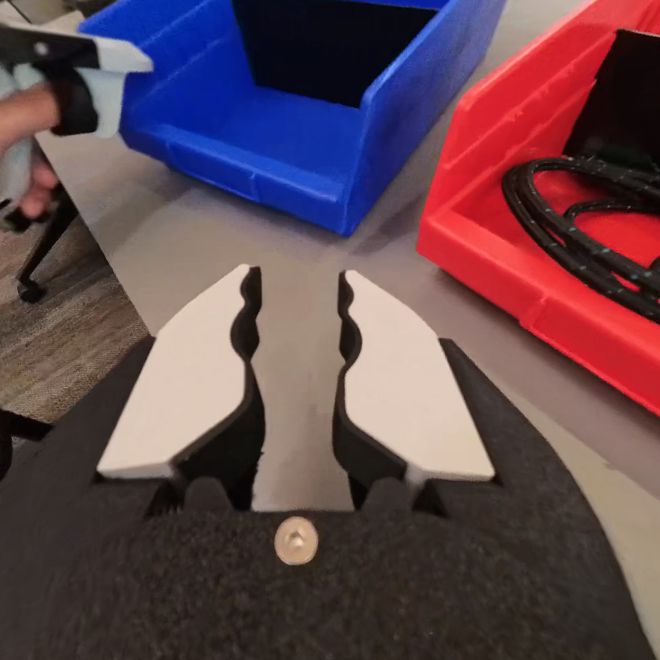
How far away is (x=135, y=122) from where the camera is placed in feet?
0.757

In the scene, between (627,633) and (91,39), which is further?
(91,39)

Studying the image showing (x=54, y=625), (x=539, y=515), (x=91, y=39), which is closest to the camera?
(x=54, y=625)

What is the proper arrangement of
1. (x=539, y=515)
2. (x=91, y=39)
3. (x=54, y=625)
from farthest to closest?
(x=91, y=39)
(x=539, y=515)
(x=54, y=625)

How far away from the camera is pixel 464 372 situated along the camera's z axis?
87 mm

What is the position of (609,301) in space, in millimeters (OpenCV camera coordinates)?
(109, -12, 146)

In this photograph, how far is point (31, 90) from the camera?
17.2 cm

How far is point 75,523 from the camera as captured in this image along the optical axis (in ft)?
0.176

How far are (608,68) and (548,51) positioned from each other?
79 millimetres

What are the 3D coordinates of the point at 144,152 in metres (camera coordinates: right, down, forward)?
(-0.145, -0.139, 0.247)

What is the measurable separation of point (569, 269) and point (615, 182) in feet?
0.360

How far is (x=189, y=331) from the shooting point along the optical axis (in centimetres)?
9.1

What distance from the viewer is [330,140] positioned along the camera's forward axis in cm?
27.8

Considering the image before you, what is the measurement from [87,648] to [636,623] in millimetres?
69

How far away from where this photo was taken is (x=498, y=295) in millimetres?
171

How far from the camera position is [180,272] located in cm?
23.0

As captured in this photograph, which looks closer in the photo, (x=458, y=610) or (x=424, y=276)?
(x=458, y=610)

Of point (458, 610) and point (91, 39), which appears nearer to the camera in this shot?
point (458, 610)

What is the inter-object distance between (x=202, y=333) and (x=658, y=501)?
197mm

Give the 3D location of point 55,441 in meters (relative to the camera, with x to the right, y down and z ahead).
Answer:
(-0.052, 0.021, 0.063)

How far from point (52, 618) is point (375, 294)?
0.314 feet

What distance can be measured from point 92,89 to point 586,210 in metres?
0.315

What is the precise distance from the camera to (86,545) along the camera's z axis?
5.1 centimetres
